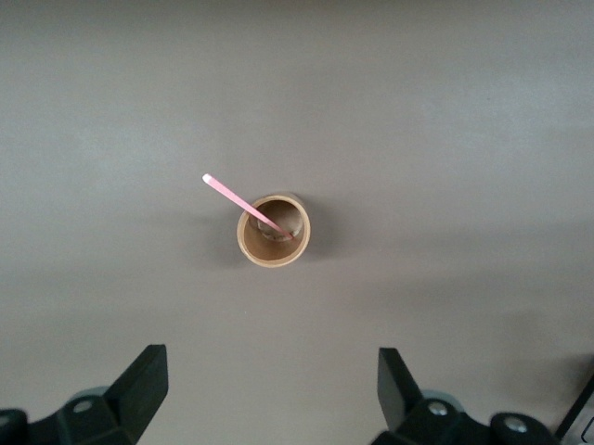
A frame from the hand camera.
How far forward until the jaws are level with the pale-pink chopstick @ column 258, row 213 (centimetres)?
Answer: 24.1cm in the pointing direction.
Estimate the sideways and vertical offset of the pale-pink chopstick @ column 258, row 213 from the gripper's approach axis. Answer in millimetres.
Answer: It's 32mm to the left and 44mm up.
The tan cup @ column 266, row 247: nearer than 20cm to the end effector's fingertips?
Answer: No.
